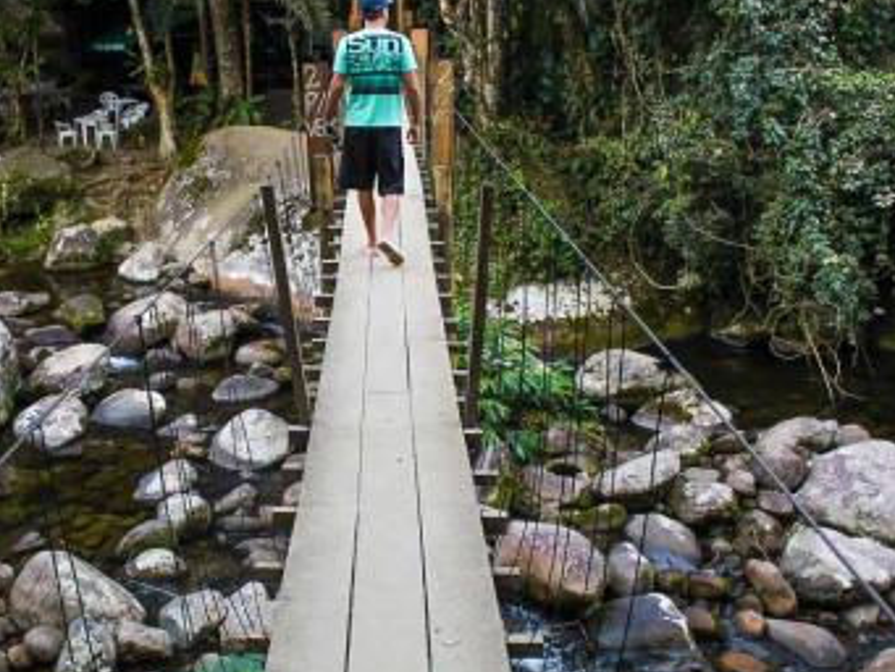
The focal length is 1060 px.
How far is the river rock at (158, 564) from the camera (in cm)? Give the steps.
Opposite edges: (124, 566), (186, 566)
Actual size ≈ 35.3 cm
Size in the image = 186 - 124 = 62 px
Distance = focal length · actual size / size in the image = 1060 · 35.3 / 62 = 603.5 cm
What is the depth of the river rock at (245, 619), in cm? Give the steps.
Opposite edges: (249, 581), (249, 649)
Actual size ≈ 34.4 cm
Size in the image = 649 - 581 = 68 px
Distance = focal length · actual size / size in the image = 1060 · 34.4 / 68 = 536.2 cm
